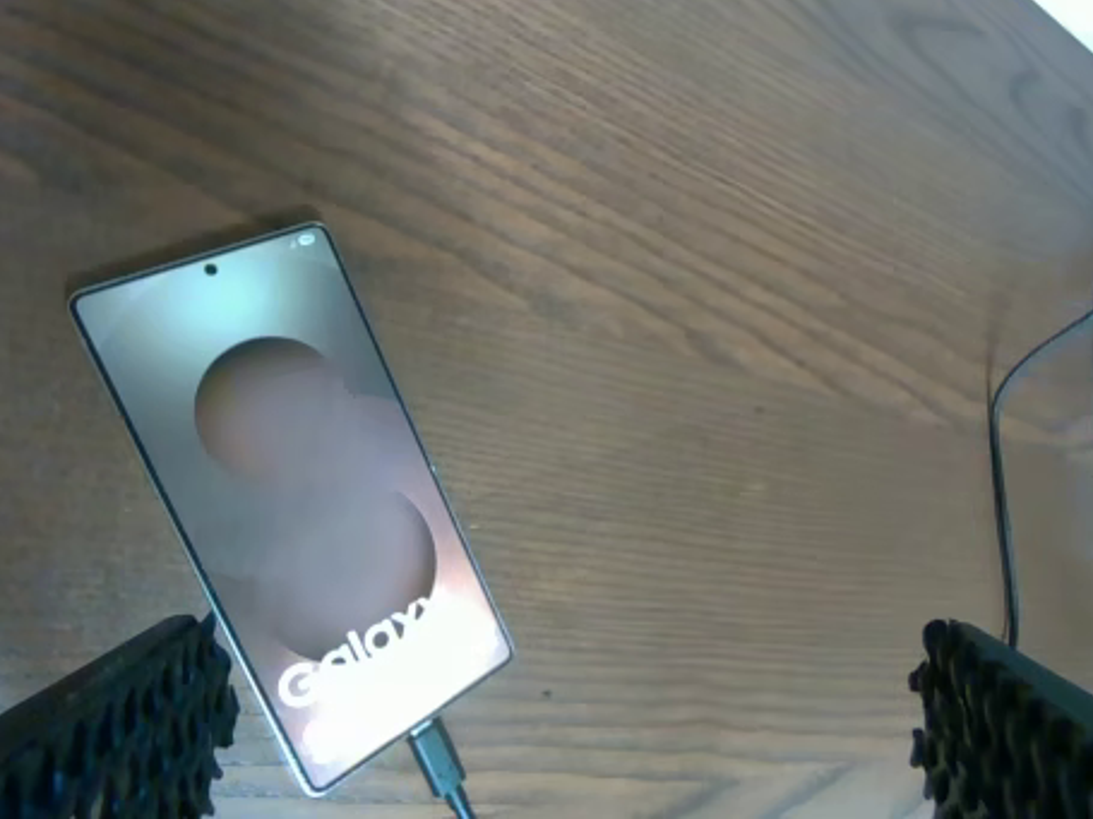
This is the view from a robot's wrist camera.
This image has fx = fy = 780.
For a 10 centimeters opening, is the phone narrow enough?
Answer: Yep.
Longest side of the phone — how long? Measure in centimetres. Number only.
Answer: 16.1
